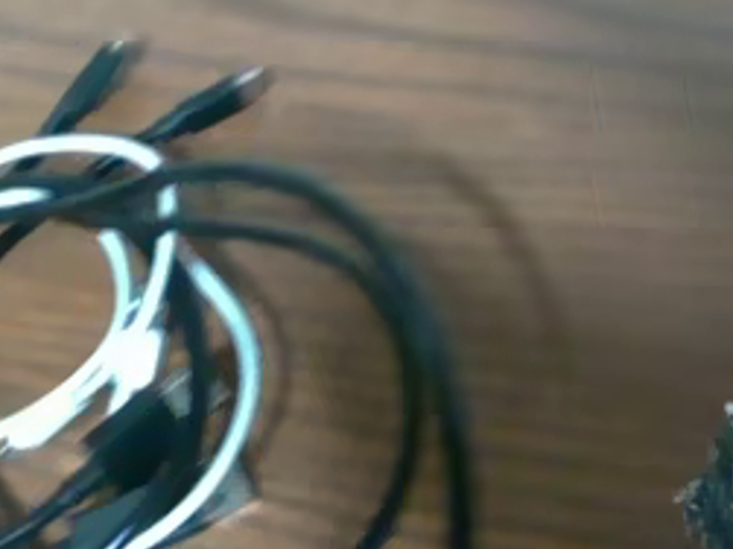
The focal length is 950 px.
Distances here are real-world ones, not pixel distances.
The spot at pixel x=474, y=156 lies at a distance from the spot at pixel x=220, y=214 of about 6.7 centimetres.
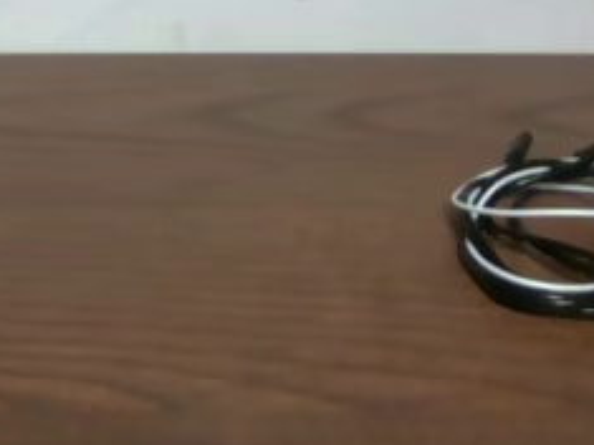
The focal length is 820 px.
The spot at pixel x=165, y=274 lies at a distance from the spot at pixel x=453, y=251 of about 14.0 centimetres.
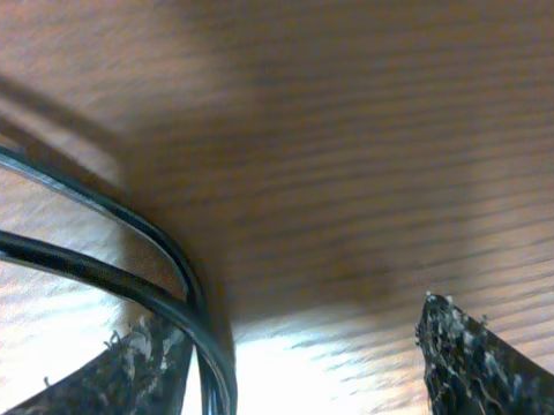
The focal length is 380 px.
The spot at pixel x=321, y=54 lies at a distance from the spot at pixel x=277, y=90 of about 1.4 centimetres.
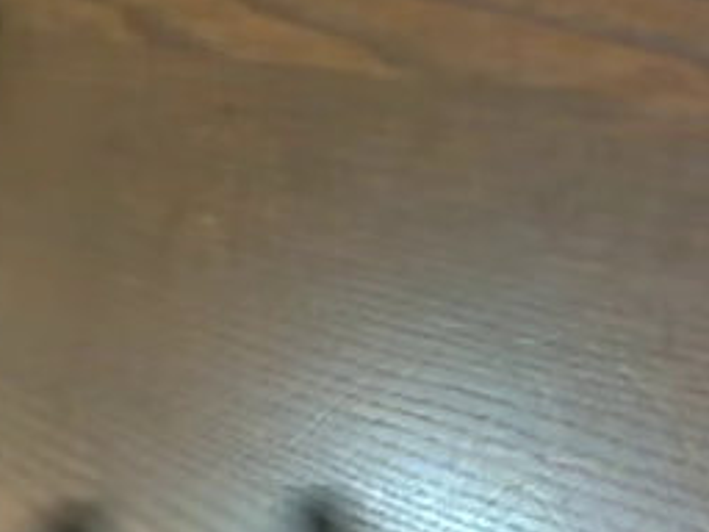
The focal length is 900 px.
The spot at pixel x=649, y=137 lies at a distance from the spot at pixel x=12, y=472 of about 24.7 centimetres.
